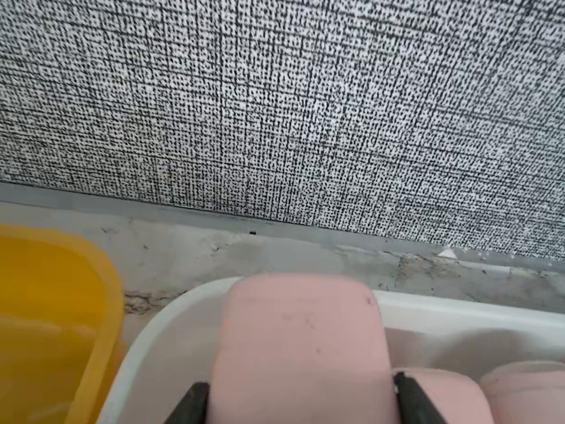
- Looking at this photo, what's the depth of the yellow tray seen at <97, 264>?
- 16.9 centimetres
- Which is nearer to the camera, would you say: point <222, 150> or the pink sharpener seen at <299, 326>?
- the pink sharpener seen at <299, 326>
- What's the camera's distance to point <272, 352>?
- 7.8 centimetres
- camera to point <513, 115> distance pls
- 23.6 centimetres
- I need to know which is nearer the camera, point <362, 221> or point <391, 45>.
- point <391, 45>
- What's the range from the camera to point <446, 31>?
- 20.6 centimetres
- Checking: how far is the pink sharpener seen at <299, 326> from point <520, 380>?
- 12.5 centimetres
